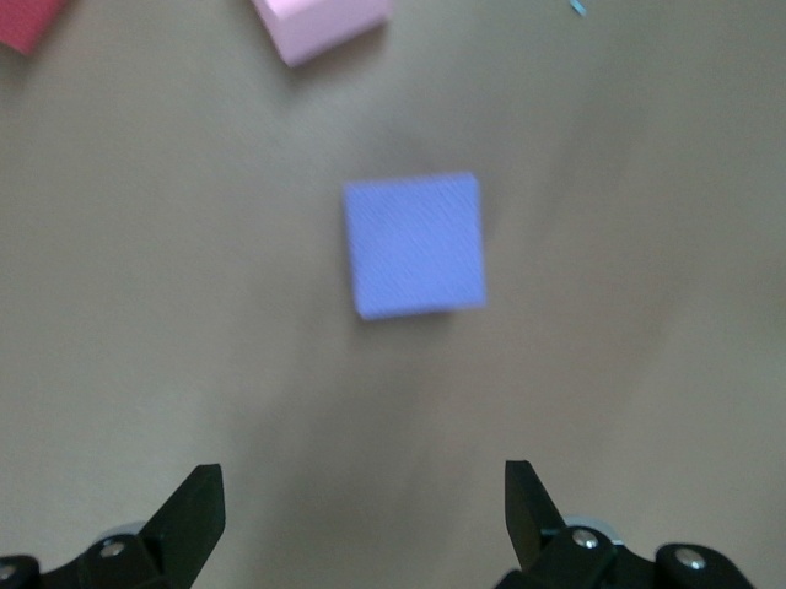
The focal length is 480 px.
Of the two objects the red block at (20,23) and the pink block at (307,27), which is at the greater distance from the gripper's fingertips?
the red block
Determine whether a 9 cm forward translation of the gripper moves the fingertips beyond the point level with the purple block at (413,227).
yes
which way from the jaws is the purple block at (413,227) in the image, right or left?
right
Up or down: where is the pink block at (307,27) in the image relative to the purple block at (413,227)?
up
